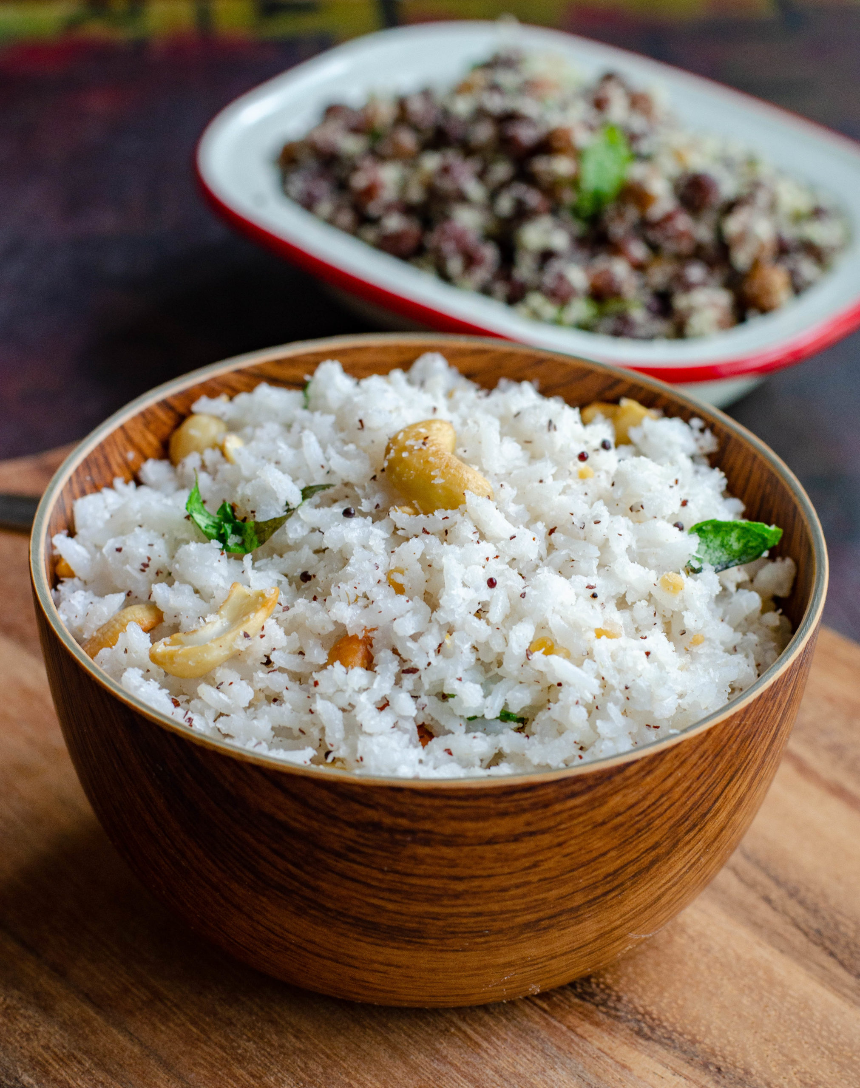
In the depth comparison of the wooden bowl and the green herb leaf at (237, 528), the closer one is the wooden bowl.
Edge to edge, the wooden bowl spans ten centimetres.
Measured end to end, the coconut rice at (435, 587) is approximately eleven centimetres.
